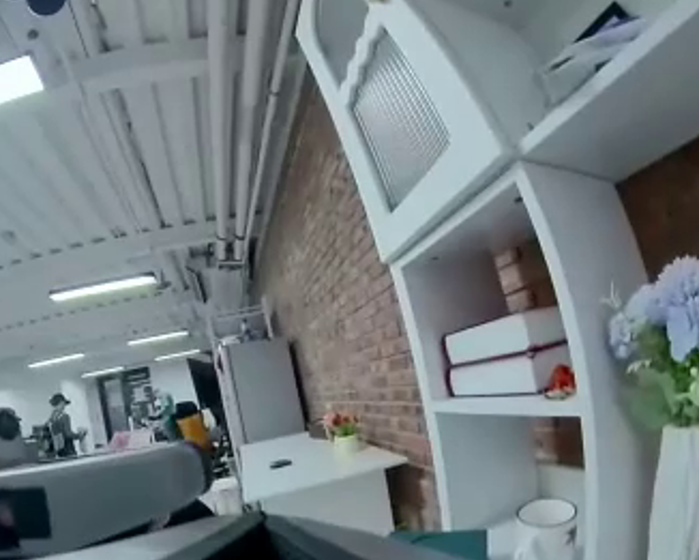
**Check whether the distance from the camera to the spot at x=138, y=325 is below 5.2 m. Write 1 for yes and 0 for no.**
1

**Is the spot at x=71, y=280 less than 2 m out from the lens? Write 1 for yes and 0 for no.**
0

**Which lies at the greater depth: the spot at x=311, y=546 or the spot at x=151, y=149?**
the spot at x=151, y=149

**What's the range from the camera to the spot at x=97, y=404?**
3.02 m

